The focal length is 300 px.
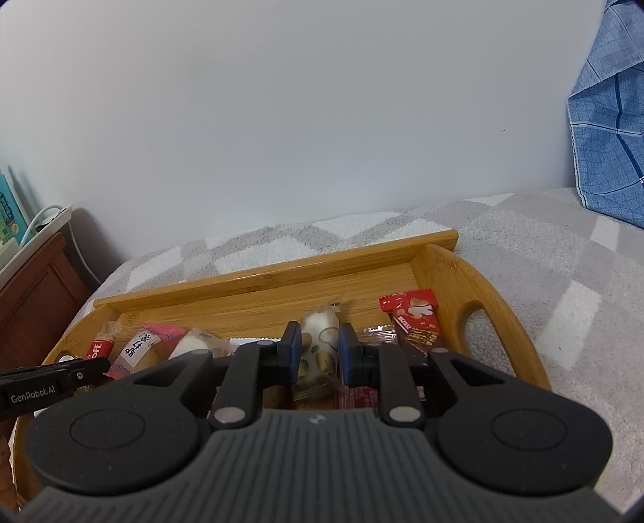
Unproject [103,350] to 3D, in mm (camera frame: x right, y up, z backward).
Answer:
(-179, -78, -194)

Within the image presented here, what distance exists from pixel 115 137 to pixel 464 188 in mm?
509

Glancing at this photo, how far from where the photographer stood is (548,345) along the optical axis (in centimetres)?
14.2

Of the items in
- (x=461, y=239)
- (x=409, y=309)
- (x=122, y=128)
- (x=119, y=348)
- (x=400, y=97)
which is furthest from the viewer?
(x=122, y=128)

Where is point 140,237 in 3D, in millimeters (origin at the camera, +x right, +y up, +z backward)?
(-307, 32, -454)

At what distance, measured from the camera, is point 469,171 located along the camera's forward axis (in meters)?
0.353

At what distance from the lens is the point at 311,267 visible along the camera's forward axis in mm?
235

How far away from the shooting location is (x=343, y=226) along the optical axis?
14.08 inches

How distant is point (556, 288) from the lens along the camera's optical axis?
176mm

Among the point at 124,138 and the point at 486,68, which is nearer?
the point at 486,68

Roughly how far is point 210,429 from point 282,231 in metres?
0.339

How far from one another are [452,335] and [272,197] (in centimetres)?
30.5

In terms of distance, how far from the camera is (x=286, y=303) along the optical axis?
0.226 m

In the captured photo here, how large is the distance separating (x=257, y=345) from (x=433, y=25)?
36.4 centimetres

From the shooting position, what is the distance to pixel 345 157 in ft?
1.183

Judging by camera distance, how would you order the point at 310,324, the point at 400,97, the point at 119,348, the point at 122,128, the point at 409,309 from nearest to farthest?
the point at 310,324, the point at 409,309, the point at 119,348, the point at 400,97, the point at 122,128

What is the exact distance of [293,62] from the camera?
0.960ft

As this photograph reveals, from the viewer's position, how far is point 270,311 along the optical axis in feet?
0.734

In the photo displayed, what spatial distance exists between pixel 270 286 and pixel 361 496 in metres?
0.213

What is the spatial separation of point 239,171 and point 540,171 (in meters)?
0.427

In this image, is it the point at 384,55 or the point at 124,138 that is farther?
the point at 124,138

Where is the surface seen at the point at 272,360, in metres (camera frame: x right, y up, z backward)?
(-0.016, -0.035, -0.096)

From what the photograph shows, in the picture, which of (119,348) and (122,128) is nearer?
(119,348)
